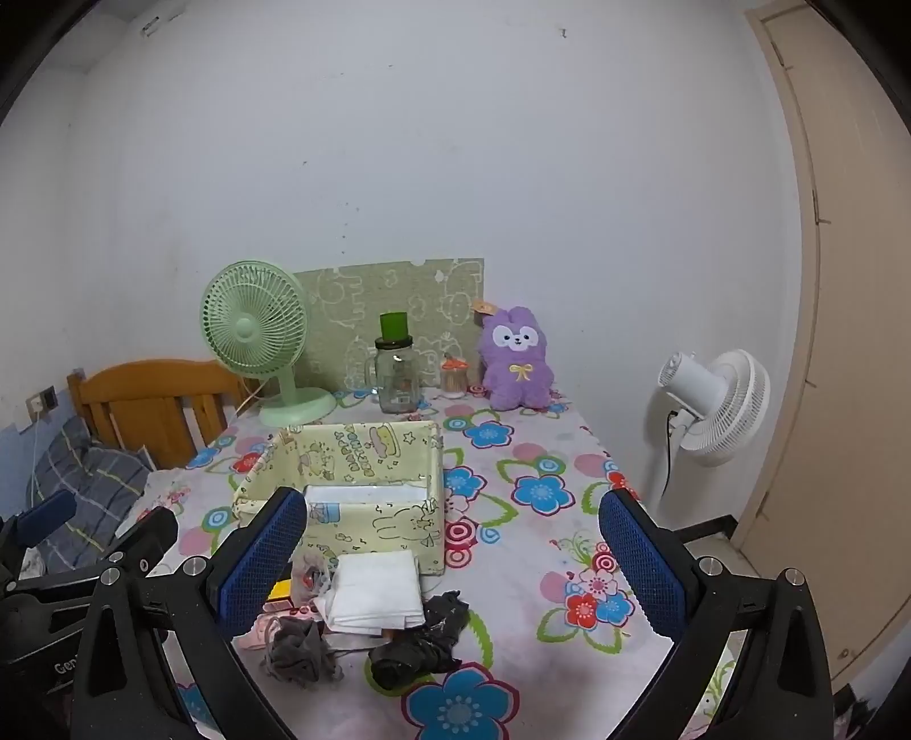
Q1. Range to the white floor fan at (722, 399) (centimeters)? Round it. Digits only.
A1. 60

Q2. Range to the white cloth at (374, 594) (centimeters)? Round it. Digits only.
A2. 22

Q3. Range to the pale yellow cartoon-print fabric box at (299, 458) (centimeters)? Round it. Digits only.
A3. 41

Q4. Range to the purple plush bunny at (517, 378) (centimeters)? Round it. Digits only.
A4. 64

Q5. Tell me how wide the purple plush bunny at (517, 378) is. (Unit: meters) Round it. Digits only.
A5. 0.12

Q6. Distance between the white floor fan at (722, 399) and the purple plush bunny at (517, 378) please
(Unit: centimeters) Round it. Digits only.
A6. 48

